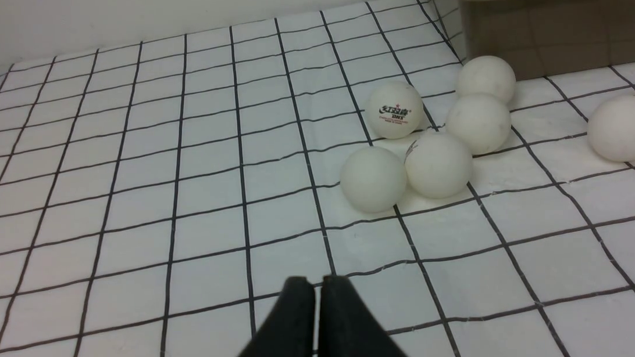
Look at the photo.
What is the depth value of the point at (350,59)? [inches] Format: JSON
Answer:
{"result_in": 18}
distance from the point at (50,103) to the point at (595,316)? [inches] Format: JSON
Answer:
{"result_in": 18}
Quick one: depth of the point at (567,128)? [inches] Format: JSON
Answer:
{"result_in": 14}
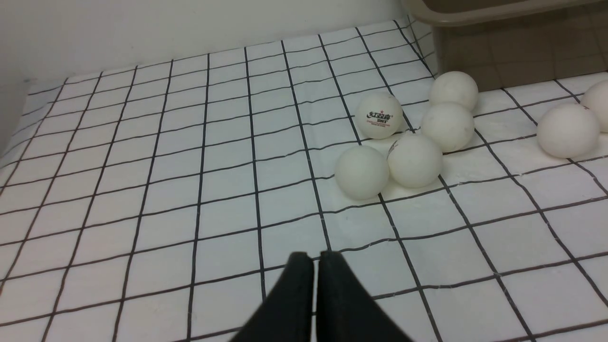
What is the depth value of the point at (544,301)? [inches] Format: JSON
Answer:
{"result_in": 9}
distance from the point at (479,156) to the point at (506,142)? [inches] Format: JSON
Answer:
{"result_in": 1}
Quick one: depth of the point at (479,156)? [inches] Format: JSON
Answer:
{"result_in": 13}
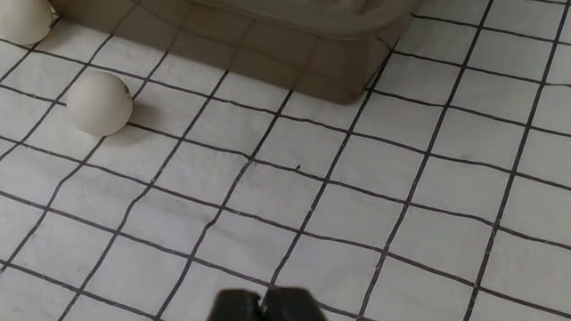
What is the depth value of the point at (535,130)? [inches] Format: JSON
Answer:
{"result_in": 19}
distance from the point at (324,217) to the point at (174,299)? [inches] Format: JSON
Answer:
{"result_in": 4}
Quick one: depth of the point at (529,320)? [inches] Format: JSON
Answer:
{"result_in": 16}
